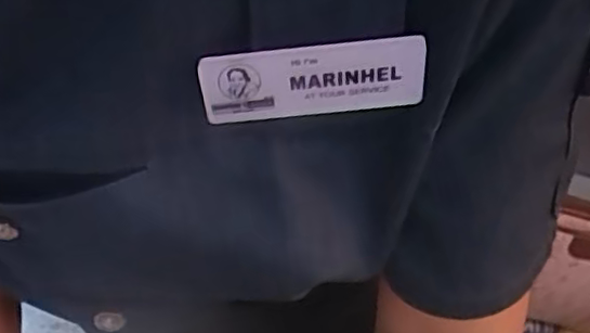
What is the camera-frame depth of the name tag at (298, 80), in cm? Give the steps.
Opposite edges: (201, 91), (426, 68)
Physical span across the view ~ 7.7 cm
Span in the image = sqrt((426 - 201)**2 + (91 - 68)**2) = 226 px
Focal length ~ 650 px
Depth = focal length * physical span / span in the image = 650 * 7.7 / 226 = 22.1 cm
